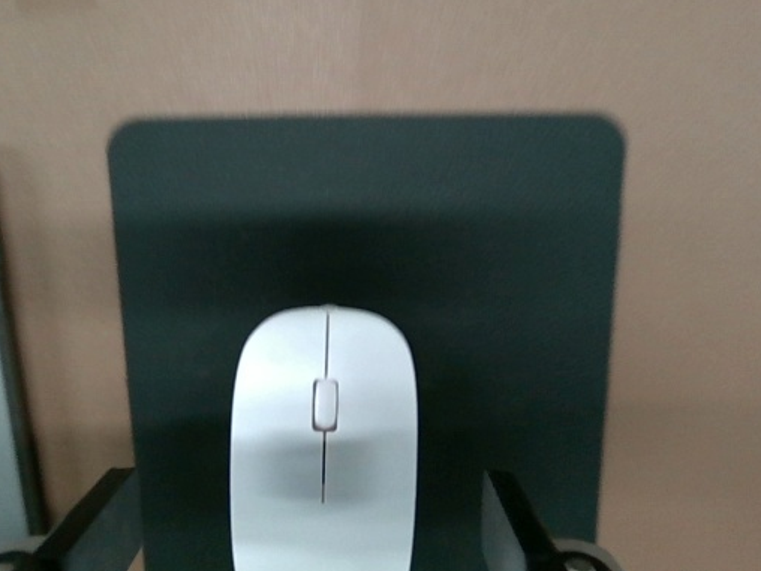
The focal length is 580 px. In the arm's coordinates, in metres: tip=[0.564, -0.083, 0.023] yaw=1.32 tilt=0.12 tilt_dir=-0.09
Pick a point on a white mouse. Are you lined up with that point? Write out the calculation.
White mouse: at (325, 399)
Where the gripper would land: (316, 438)
Error right in the image ≈ 0.003 m
Error up in the image ≈ 0.013 m
Image right, in the arm's axes = (cos(yaw), sin(yaw)) = (cos(1.32), sin(1.32)) = (0.248, 0.969)
Image up, in the arm's axes = (-sin(yaw), cos(yaw)) = (-0.969, 0.248)
Move = error right * image right + error up * image up = 0.003 * (0.248, 0.969) + 0.013 * (-0.969, 0.248) = (-0.012, 0.006) m
Target = tip + move = (0.564, -0.083) + (-0.012, 0.006) = (0.552, -0.077) m
Length of the move = sqrt((-0.012)^2 + 0.006^2) = 0.013 m
Lined up (within 0.02 m)? 0.013 < 0.02, so yes
